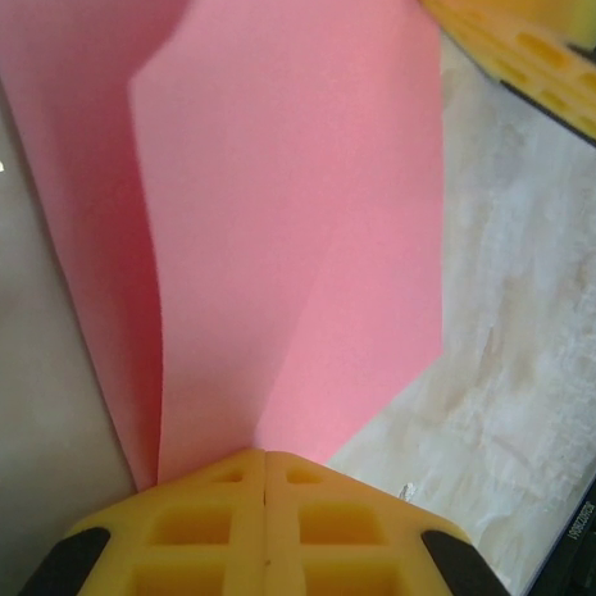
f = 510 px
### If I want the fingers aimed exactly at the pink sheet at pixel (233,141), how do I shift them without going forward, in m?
Shift 0.005 m to the left and 0.059 m up.

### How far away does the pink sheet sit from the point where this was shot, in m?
The camera is 0.077 m from the pink sheet.

